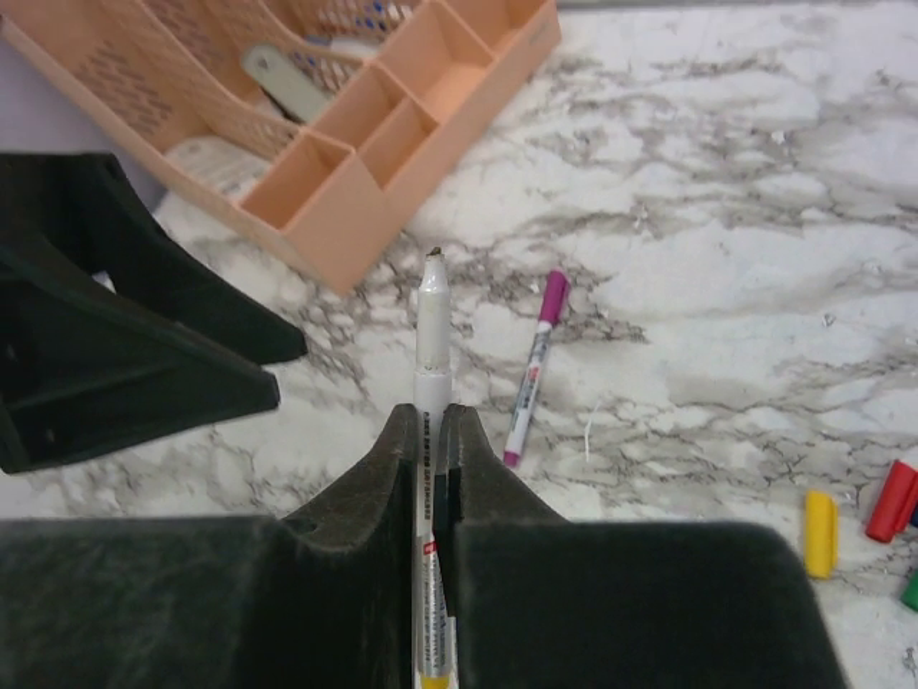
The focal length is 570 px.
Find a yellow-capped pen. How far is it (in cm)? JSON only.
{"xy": [821, 505], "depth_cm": 28.2}
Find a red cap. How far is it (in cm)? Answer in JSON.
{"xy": [897, 501], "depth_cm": 27.2}
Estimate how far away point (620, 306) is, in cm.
38.1
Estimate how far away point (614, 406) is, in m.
0.351
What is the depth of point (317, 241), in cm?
41.8
